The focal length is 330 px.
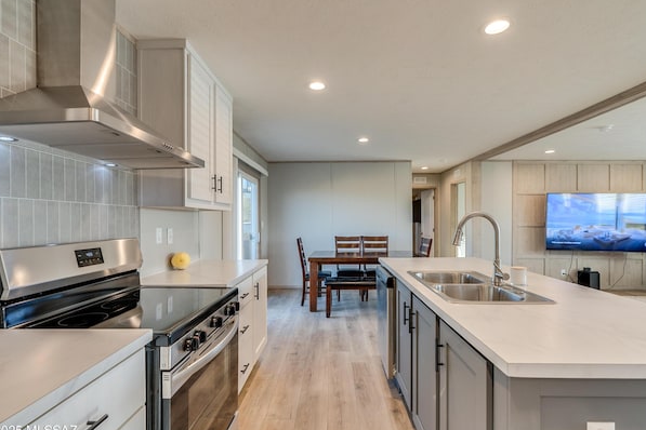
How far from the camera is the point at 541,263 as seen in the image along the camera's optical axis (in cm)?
571

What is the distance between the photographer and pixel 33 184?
1315mm

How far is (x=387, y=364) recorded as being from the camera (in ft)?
7.81

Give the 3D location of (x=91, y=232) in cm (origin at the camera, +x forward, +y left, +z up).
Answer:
(160, 111, -9)

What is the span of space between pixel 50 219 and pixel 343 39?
1.72 meters

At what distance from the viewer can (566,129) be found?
359 centimetres

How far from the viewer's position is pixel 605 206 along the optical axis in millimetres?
5430

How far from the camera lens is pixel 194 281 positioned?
1.88 meters

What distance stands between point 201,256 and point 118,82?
1.51m

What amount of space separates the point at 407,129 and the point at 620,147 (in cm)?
335

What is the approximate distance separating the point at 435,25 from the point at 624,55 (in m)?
1.36

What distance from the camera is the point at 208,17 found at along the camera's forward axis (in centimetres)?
175

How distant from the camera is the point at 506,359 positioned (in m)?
0.83

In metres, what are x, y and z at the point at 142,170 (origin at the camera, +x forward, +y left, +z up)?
(1.96, 1.06, 0.26)

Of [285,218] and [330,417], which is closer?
[330,417]

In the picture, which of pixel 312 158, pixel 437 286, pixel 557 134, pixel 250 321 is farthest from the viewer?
pixel 312 158

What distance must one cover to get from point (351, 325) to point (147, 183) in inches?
108

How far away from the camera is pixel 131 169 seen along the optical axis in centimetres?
193

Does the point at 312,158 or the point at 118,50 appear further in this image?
the point at 312,158

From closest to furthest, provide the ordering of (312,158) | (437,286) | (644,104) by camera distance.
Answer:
(437,286) < (644,104) < (312,158)

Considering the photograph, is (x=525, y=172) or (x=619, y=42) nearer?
(x=619, y=42)

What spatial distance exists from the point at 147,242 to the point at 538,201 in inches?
241

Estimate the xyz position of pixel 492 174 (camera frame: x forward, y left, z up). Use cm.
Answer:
(576, -298, 71)
